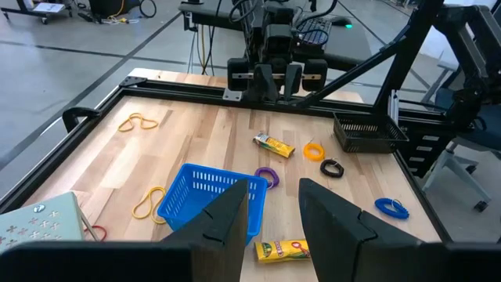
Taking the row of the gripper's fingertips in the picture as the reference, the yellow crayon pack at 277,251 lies below it.
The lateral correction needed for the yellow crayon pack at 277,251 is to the right.
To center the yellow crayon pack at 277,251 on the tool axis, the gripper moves 2.6 centimeters right and 22.4 centimeters down.
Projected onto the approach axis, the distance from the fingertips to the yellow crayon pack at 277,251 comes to 20.4 centimeters.
